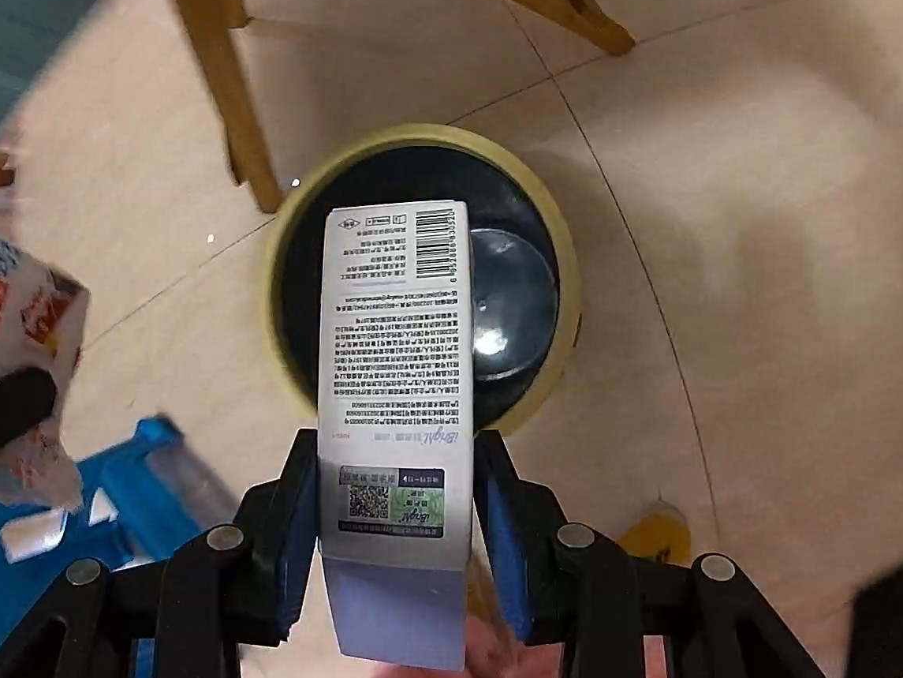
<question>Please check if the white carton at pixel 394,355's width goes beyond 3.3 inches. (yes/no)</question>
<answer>No</answer>
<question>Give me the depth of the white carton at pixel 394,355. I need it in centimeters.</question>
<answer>10.8 centimeters</answer>
